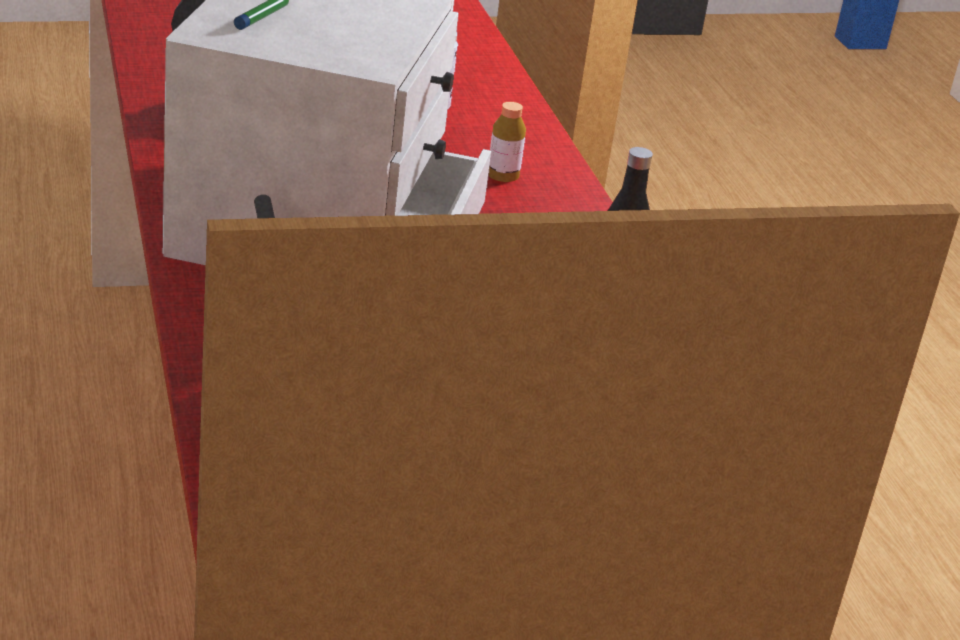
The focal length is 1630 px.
Tell me the distance from the camera to the bottle near (507, 144).
(A) 2.44 meters
(B) 0.95 meters
(C) 1.52 meters

(A)

If you stretched a string from the bottle near (507, 144) straight to the point at (127, 219), how long would it be?
(A) 0.36 meters
(B) 0.68 meters
(C) 1.29 meters
(D) 0.19 meters

(C)

Check: the point at (247, 211) nearer than 3 meters to camera?
(A) Yes
(B) No

(A)

How far from the point at (397, 204) is the point at (247, 211)?
(A) 0.20 meters
(B) 0.30 meters

(A)

what depth is the point at (127, 219) at
(A) 3.46 meters
(B) 1.73 meters
(C) 6.95 meters

(A)

Am I right that the point at (552, 82) is closer to the camera than the point at (528, 297), or not?
(A) Yes
(B) No

(B)

Is the camera more than 0.8 meters away from the point at (397, 204)?
(A) Yes
(B) No

(A)

